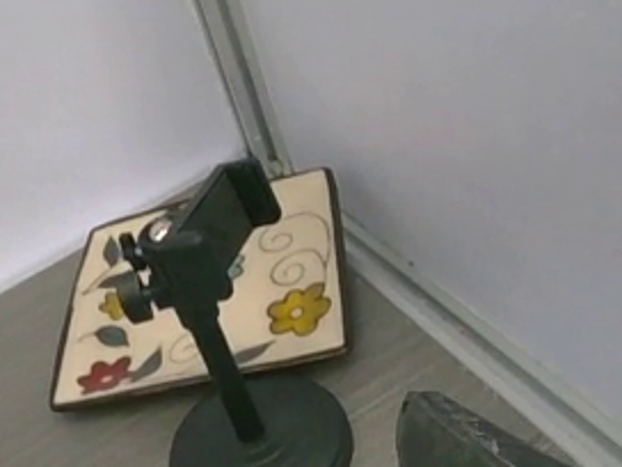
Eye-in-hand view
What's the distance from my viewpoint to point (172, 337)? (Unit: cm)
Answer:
62.2 centimeters
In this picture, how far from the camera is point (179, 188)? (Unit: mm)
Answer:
841 millimeters
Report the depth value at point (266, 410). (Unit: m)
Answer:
0.534 meters
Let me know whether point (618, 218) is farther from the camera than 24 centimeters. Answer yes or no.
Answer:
yes
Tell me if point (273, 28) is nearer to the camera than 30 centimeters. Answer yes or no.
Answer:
no
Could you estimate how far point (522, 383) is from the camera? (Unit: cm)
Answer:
53.4 centimeters
